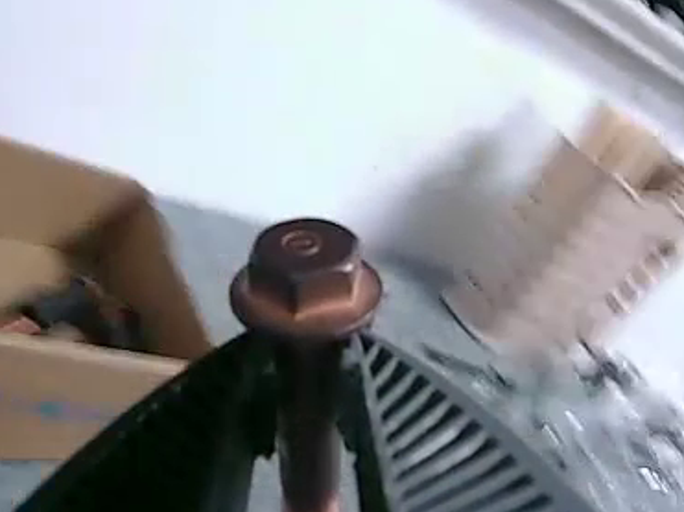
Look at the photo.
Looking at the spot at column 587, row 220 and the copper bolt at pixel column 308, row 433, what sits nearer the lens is the copper bolt at pixel column 308, row 433.
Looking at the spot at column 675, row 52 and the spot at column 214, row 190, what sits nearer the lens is the spot at column 214, row 190.
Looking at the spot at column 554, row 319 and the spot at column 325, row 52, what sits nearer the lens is the spot at column 325, row 52.
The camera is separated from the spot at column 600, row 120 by 63.5 centimeters.
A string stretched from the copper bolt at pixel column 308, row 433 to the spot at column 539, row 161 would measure 60.0 centimeters.
